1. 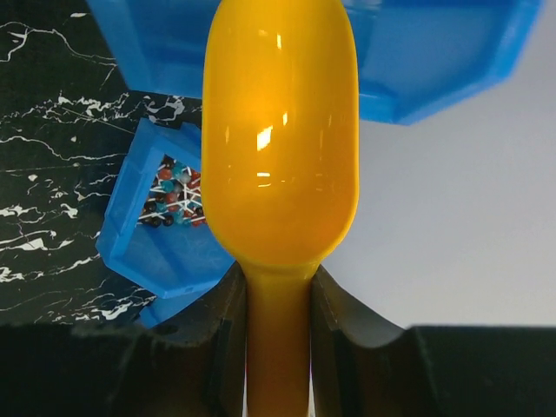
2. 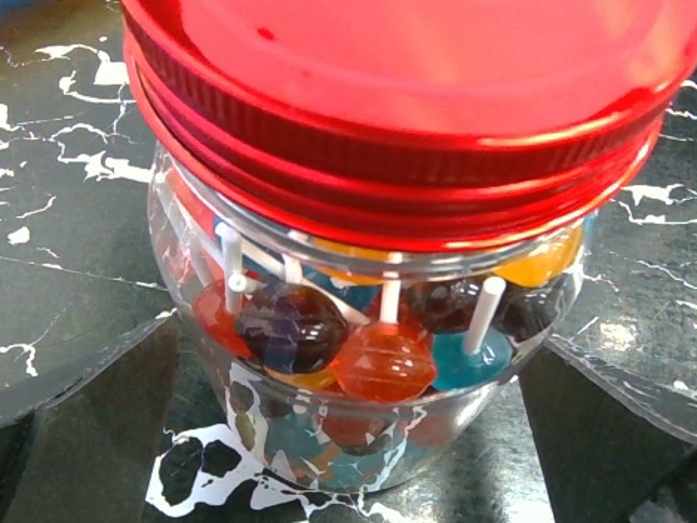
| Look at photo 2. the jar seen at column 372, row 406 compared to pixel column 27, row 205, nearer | the jar seen at column 372, row 406 |
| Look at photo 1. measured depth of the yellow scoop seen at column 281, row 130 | 11 centimeters |
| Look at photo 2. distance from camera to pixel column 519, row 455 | 17 centimeters |
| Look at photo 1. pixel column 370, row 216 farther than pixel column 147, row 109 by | 25 centimeters |
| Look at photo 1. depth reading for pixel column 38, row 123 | 27 centimeters |
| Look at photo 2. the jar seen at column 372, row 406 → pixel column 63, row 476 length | 5 centimeters |
